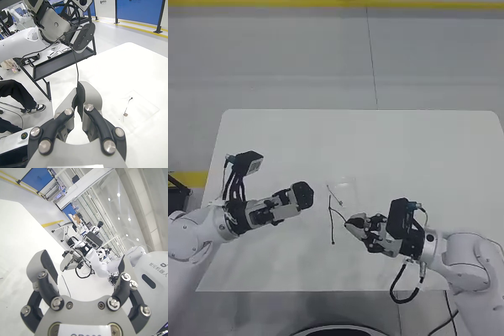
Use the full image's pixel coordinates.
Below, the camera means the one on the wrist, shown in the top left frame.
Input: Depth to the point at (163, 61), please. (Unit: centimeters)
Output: 38.7 cm
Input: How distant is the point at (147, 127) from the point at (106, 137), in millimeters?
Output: 264 mm
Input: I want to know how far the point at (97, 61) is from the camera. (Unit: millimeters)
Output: 488 mm
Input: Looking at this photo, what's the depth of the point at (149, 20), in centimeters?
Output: 126.6 cm
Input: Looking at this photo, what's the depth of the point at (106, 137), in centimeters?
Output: 6.4 cm
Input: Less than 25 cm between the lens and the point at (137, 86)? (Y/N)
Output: N
